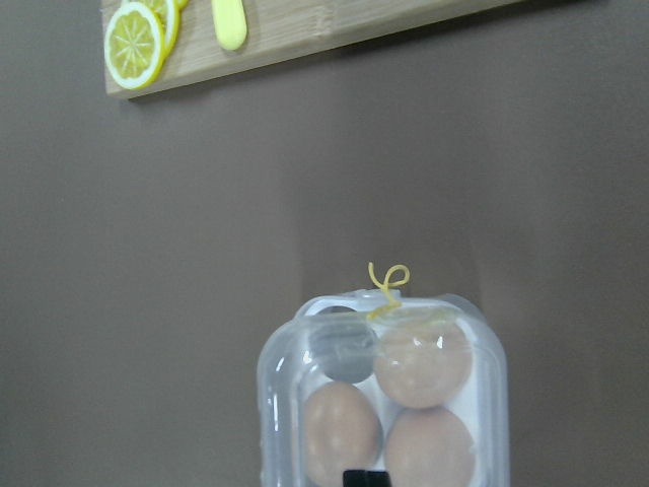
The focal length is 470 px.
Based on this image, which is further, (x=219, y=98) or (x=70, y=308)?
(x=70, y=308)

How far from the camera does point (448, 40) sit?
9.91 inches

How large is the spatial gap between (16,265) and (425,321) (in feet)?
1.36

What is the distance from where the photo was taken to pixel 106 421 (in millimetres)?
397

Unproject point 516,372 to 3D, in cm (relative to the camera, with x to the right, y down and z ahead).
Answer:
(9.9, 6.8, 24.3)

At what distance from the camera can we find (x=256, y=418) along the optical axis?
323mm

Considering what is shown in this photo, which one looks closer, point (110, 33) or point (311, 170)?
point (311, 170)

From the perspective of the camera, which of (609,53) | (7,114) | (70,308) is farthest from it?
(7,114)

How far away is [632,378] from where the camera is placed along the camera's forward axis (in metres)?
0.22

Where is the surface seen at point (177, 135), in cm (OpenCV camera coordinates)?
(-10.9, -7.8, 34.5)

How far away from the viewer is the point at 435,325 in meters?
0.22

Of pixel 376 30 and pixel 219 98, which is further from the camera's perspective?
pixel 219 98

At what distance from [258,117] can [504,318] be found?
19.6 cm

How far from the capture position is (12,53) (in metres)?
0.44

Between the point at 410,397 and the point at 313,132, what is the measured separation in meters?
0.17

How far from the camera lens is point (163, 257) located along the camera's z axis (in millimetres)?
357

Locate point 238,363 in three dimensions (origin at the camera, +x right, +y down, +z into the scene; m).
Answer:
(-0.061, 0.085, 0.328)

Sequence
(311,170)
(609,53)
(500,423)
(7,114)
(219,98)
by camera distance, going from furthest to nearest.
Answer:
(7,114) > (219,98) > (311,170) > (500,423) > (609,53)

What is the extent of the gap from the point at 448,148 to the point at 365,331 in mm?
108

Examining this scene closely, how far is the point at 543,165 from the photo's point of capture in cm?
23.3

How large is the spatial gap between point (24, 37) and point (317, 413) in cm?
43.3

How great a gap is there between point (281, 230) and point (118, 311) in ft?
0.57

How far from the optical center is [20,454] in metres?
0.46
